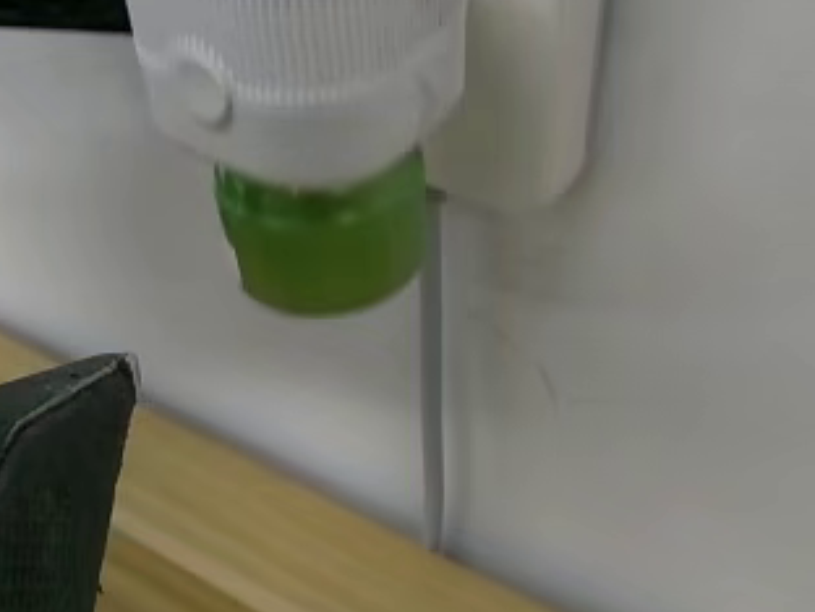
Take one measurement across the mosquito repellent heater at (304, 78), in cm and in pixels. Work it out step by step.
Actual size ~ 6.0 cm
Opposite edges: (144, 78), (463, 78)
Size in pixels = 463 - 144 = 319 px
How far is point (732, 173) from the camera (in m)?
0.239
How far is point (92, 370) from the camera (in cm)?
9.8
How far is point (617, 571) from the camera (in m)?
0.345
